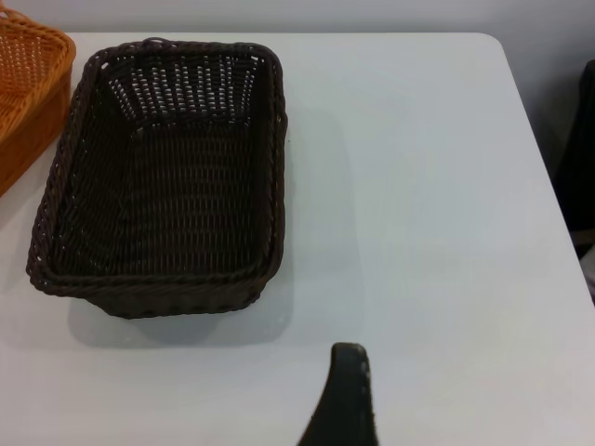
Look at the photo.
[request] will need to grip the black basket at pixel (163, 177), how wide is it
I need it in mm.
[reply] 196 mm
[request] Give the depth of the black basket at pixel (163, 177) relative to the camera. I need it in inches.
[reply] 22.8 in
